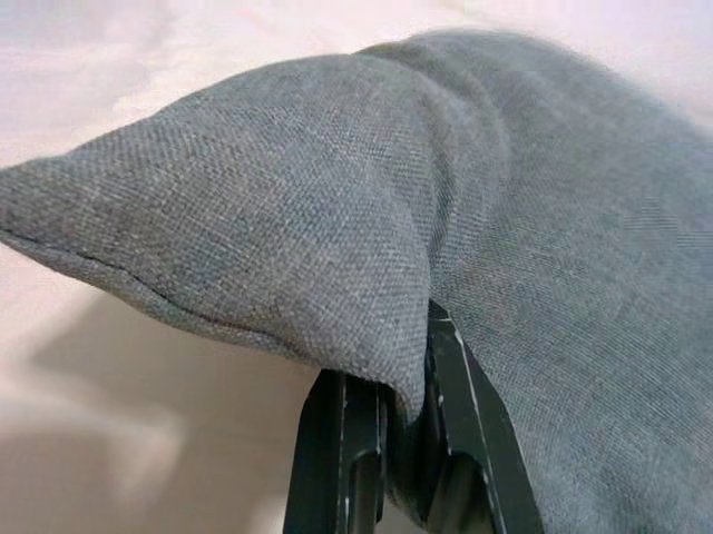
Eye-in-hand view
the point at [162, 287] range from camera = 0.065 m
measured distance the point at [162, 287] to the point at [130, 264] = 0.006 m
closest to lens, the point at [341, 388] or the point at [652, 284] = the point at [341, 388]
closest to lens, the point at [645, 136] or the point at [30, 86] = the point at [645, 136]
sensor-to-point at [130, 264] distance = 0.065 m
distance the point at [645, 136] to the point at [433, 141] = 0.072 m
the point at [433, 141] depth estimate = 0.106 m
